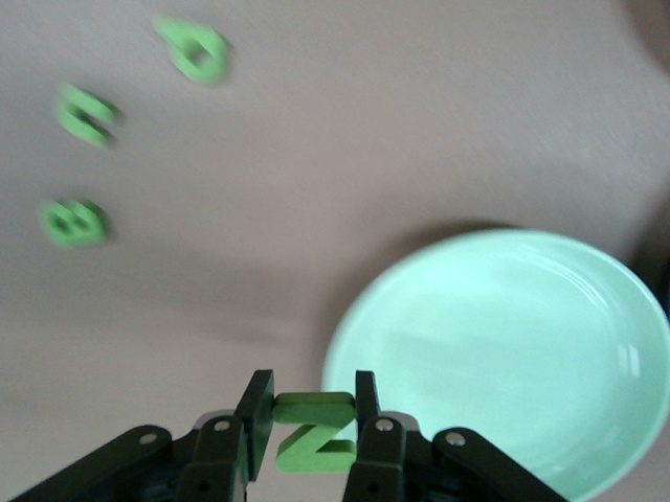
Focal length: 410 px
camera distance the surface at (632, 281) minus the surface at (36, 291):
-1.8 inches
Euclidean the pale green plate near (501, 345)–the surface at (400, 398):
2.9 inches
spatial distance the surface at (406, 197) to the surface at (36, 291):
9.4 inches
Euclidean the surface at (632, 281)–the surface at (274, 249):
7.7 inches
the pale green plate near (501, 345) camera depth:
9.9 inches
